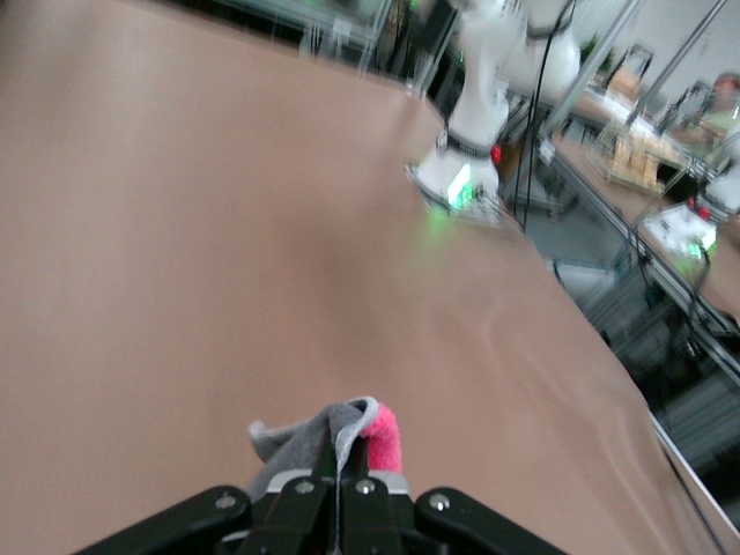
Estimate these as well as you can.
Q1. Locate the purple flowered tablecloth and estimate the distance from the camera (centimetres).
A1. Not found.

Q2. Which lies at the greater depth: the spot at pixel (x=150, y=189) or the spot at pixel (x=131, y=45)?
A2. The spot at pixel (x=131, y=45).

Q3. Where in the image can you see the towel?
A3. (x=341, y=434)

